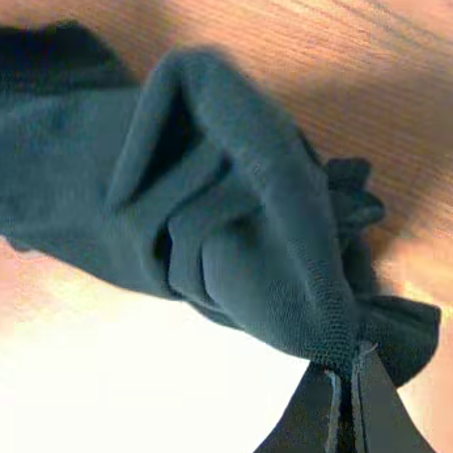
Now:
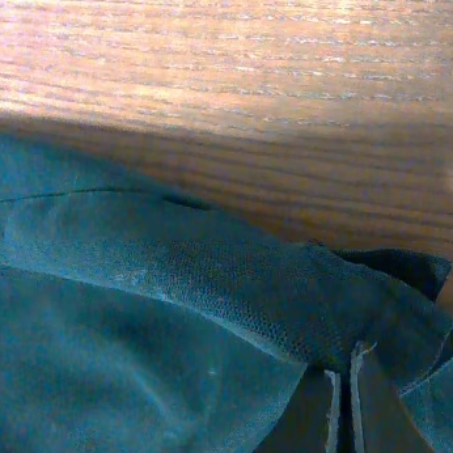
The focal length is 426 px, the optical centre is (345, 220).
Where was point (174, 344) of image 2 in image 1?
[373, 291]
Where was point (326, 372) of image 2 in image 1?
on the gripper
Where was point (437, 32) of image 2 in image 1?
out of view
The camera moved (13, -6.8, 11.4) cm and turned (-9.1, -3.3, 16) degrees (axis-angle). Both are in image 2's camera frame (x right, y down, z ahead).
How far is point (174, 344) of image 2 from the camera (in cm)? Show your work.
Match in image 1: (373, 291)
Lens distortion: small
Corrected for the turn = (373, 291) rotated by (9.1, 3.3, -16) degrees = (406, 210)
Parallax in x = 406 - 174 = 232 px
Pixels from centre = 406 - 345 = 61 px
Depth = (focal length * move right - pixels from centre * move ahead) / parallax = (426 * 13 - 61 * 11.4) / 232 = (5538 - 695.4) / 232 = 4842.6 / 232 = 20.9 cm
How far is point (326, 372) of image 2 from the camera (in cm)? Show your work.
Match in image 1: it moves with the camera, so can't triangulate
Depth by eye ~ 7.9 cm
